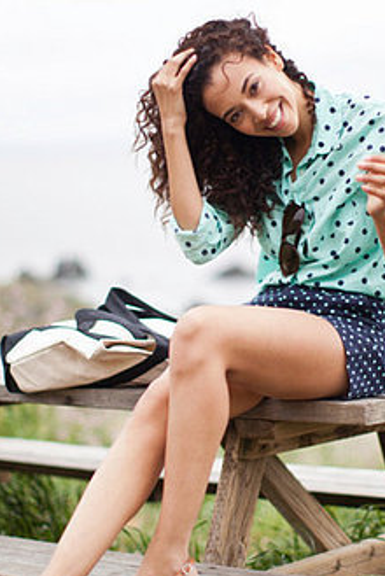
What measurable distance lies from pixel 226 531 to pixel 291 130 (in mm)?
909

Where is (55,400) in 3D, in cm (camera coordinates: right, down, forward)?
(-31, 25, 262)

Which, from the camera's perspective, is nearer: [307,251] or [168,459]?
[168,459]

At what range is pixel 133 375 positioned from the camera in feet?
8.52

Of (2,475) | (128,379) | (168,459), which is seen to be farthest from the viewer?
(2,475)

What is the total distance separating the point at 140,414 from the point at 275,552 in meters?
1.10

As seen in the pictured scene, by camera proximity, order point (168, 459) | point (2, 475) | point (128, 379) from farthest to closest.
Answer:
point (2, 475), point (128, 379), point (168, 459)

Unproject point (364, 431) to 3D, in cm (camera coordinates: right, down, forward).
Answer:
(42, 35, 275)

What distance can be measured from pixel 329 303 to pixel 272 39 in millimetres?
707

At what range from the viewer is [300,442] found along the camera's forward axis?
2.65 meters

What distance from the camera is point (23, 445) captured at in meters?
4.09

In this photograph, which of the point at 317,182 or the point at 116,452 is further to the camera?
the point at 317,182

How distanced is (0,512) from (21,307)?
3731 millimetres

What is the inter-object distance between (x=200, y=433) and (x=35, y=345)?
1.81 ft

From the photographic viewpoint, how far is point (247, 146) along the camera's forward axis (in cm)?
283

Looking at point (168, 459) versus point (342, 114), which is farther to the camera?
point (342, 114)

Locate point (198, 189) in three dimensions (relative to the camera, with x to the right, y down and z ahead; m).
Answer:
(0.02, -0.24, 2.79)

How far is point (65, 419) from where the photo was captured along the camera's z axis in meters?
6.43

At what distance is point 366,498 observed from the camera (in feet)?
10.8

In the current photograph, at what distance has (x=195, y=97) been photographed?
2.70 m

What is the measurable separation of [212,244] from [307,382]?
57cm

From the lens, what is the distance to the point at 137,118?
114 inches

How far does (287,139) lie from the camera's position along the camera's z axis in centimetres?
282
